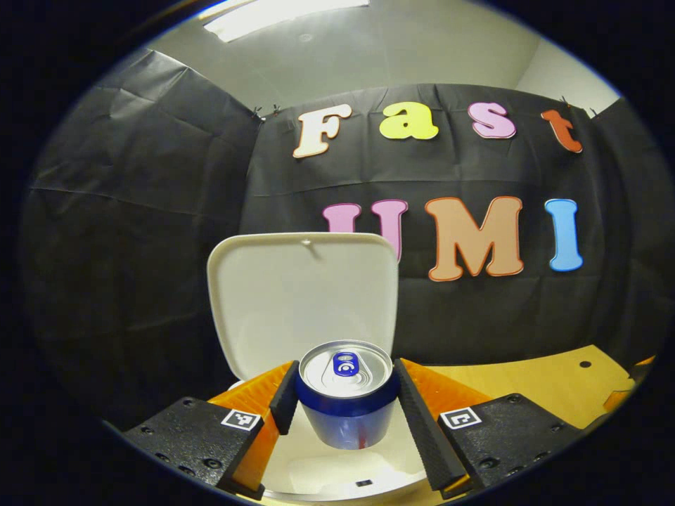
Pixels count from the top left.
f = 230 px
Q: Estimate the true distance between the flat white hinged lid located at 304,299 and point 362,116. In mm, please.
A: 877 mm
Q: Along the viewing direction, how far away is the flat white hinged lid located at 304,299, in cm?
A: 22.3 cm
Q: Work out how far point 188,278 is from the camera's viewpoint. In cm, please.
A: 63.6 cm
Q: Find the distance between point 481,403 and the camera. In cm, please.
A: 6.2 cm
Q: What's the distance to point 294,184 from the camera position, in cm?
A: 84.2 cm
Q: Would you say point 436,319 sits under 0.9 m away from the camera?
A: Yes
